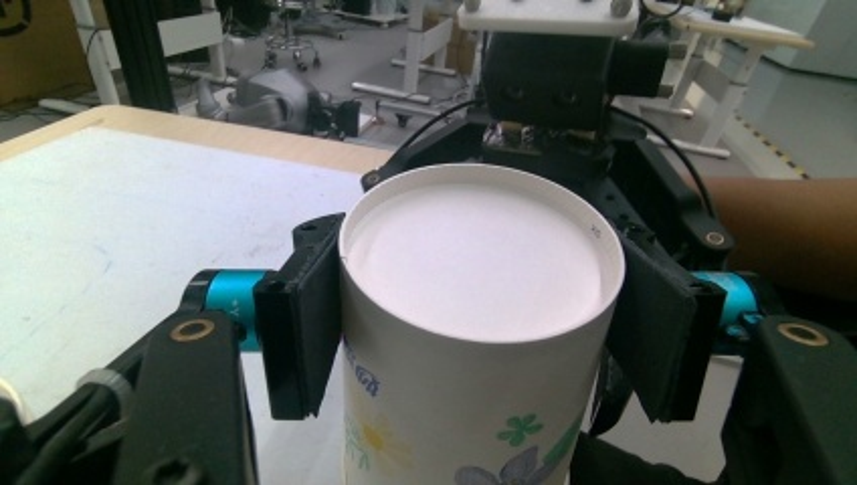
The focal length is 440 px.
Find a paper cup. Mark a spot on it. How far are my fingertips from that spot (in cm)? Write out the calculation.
Where the fingertips would meet: at (466, 271), depth ≈ 11.4 cm
Paper cup: at (484, 263), depth ≈ 8.5 cm
Forward = object depth − fingertip depth = 8.5 − 11.4 = -2.9 cm
Right of the fingertips ≈ 0.1 cm
Down from the fingertips ≈ -0.3 cm
Total distance = √(forward² + right² + down²) = √((-2.9)² + 0.1² + (-0.3)²) = 2.9 cm
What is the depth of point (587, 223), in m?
0.092
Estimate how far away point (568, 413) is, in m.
0.080
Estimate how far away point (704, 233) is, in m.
0.134
